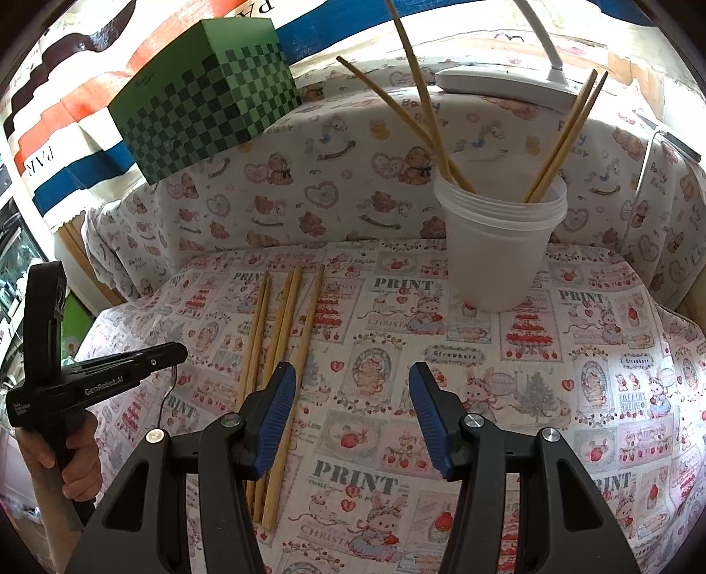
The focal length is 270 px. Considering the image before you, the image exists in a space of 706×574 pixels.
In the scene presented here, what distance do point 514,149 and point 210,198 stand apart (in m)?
0.32

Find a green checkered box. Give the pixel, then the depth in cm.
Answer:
[202,102], 16.4 cm

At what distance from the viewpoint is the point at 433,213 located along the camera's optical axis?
9.71 inches

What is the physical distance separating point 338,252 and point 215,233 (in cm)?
17.5

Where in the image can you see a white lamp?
[493, 80]

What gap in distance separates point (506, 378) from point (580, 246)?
19.0 centimetres

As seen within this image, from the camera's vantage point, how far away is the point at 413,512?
0.393 feet

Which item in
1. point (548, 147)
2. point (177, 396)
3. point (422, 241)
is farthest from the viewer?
point (422, 241)

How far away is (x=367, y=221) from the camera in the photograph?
10.75 inches

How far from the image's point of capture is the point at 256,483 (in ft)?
0.47

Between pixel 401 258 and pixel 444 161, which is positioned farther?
pixel 401 258

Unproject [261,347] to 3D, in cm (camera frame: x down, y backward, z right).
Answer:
(4.4, -22.8, -8.1)

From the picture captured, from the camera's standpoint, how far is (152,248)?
0.39 meters

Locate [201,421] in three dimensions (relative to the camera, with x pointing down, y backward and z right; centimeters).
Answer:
(10.5, -18.8, -12.9)

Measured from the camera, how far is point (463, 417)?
0.07m

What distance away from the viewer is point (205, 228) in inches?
12.62

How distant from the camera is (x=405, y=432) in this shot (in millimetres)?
157

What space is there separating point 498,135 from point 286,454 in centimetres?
29.0

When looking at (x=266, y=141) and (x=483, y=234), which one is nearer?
(x=483, y=234)
